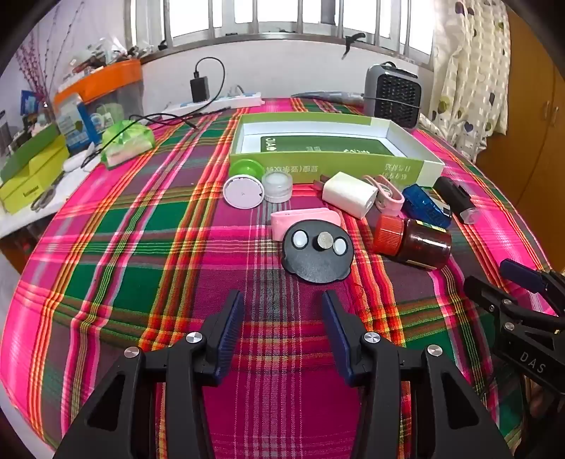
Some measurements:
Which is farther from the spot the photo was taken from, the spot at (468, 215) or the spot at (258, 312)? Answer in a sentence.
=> That would be the spot at (468, 215).
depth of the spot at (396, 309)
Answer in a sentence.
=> That's 119 mm.
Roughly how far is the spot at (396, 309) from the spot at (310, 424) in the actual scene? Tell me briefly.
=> Straight line: 86 mm.
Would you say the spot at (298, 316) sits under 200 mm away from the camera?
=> yes
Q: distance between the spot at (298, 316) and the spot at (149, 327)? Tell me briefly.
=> About 93 mm apart.
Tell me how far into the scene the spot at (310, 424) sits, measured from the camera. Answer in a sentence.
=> I'd estimate 77 mm.
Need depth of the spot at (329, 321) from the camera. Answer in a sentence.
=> I'd estimate 96 mm.
